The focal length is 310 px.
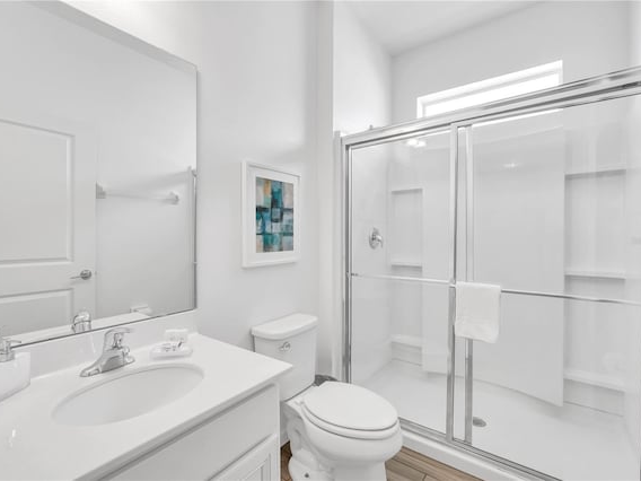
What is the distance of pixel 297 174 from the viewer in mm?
1885

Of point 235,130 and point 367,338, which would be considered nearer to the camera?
point 235,130

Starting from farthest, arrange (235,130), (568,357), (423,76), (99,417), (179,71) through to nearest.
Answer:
(423,76) → (568,357) → (235,130) → (179,71) → (99,417)

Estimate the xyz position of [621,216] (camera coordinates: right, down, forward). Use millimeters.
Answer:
(1356, -109, 1456)

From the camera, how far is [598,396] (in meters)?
1.64

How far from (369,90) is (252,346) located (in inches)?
80.6

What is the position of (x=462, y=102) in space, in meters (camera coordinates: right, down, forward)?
(1.18, -1.16, 2.66)

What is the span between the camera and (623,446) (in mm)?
1458

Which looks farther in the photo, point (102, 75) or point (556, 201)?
point (556, 201)

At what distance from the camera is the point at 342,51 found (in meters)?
2.10

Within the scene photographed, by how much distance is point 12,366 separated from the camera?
2.54 ft

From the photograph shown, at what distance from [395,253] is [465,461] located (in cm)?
116

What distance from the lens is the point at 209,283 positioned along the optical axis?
1392mm

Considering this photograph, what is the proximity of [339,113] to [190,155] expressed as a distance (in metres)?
1.16

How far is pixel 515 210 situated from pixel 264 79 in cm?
156

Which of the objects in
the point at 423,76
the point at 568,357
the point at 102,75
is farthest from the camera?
the point at 423,76

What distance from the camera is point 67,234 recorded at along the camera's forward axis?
0.95 meters

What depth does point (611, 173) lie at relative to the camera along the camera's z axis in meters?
1.51

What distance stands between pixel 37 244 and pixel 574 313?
2.43 m

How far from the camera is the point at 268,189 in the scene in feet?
5.47

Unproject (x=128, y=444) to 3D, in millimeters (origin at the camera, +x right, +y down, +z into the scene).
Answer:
(-381, 403, 604)

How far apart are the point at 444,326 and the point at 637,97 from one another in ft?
4.74

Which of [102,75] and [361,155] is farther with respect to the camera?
[361,155]
